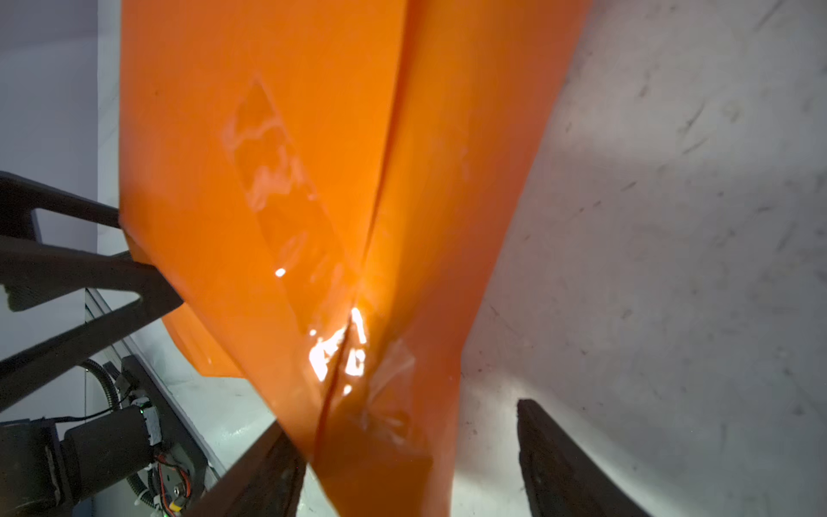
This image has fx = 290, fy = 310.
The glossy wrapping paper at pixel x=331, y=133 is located 83mm from the end effector's fingertips.
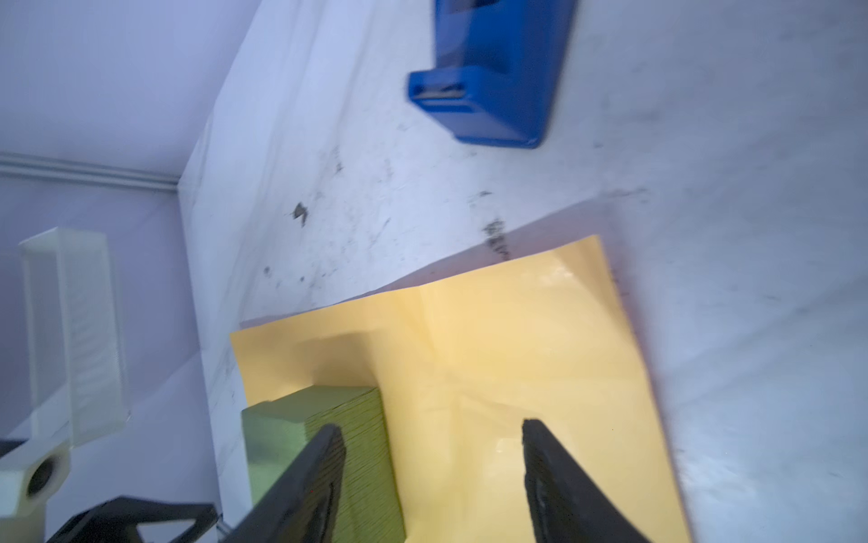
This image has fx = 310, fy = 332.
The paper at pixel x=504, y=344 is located 114mm from the end effector's fingertips.
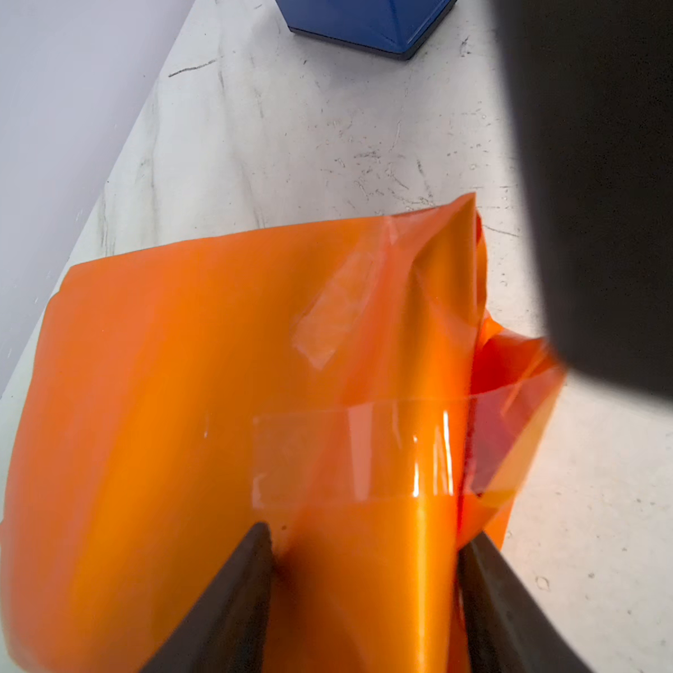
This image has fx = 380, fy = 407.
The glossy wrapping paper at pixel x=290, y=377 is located 48mm from the end effector's fingertips.
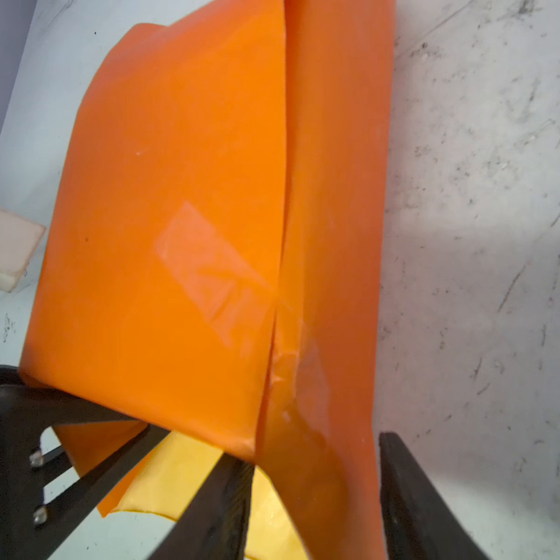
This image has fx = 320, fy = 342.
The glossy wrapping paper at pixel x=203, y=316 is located 51mm from the end effector's fingertips.
